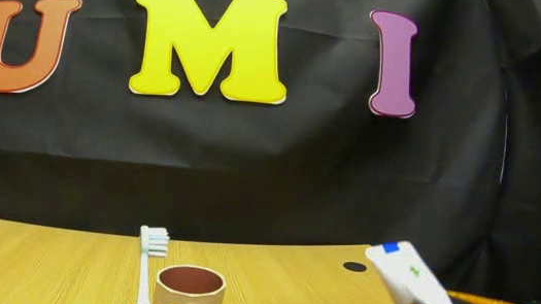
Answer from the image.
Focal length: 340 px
If you measured from the camera, would the surface at 308,228 or the surface at 90,91 be closer? Answer in a sentence. Of the surface at 308,228 and the surface at 90,91, the lower depth value goes to the surface at 90,91.
depth of the surface at 43,187
Use inches. No need to be exact. Answer in a sentence. The estimated depth of the surface at 43,187 from the camera is 22 inches.
Along the viewing direction, how far away is the surface at 81,181, in inches? No need to be exact. Answer in a sentence. The image puts the surface at 81,181 at a depth of 23 inches.
